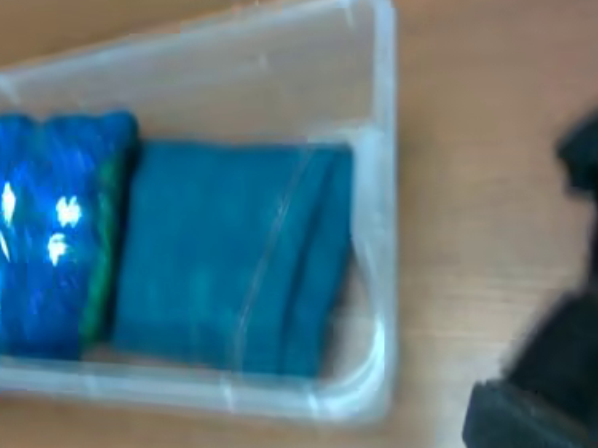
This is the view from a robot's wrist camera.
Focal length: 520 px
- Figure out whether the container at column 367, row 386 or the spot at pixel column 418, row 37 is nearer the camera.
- The container at column 367, row 386
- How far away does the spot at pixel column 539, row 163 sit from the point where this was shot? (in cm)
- ~39.7 centimetres
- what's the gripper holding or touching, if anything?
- it doesn't look like it's holding or touching anything in view.
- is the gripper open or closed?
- looks open
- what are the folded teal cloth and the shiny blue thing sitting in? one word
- container
